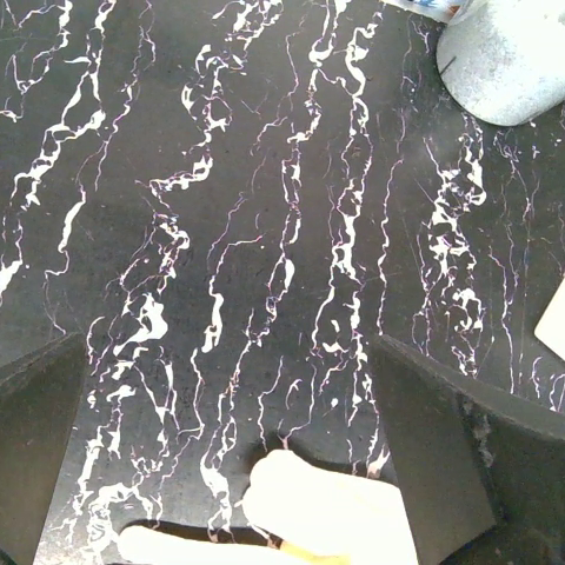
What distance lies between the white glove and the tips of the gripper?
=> approximately 298mm
